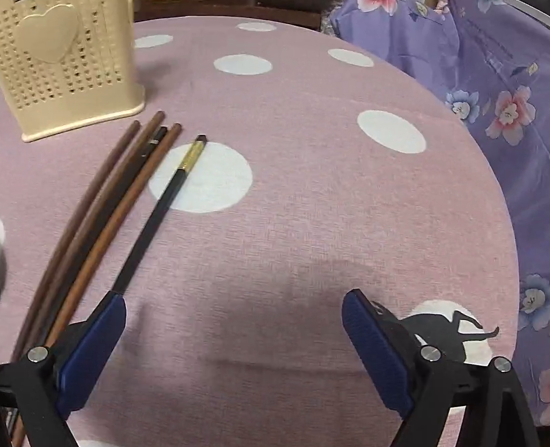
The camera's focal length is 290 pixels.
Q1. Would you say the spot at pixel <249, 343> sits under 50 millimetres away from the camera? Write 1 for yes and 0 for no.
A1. 0

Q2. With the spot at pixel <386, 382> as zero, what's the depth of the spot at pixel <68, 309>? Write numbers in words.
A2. Forty-one millimetres.

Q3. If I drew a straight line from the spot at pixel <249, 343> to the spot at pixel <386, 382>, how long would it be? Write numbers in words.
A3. Seventy millimetres.

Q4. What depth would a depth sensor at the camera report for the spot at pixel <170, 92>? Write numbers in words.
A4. Two hundred fifty-nine millimetres.

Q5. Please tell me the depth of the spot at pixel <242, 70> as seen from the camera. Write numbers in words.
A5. Three hundred two millimetres.

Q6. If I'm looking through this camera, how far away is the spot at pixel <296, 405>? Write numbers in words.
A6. One hundred eleven millimetres.

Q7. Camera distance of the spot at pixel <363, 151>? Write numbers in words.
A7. Two hundred twenty-five millimetres.

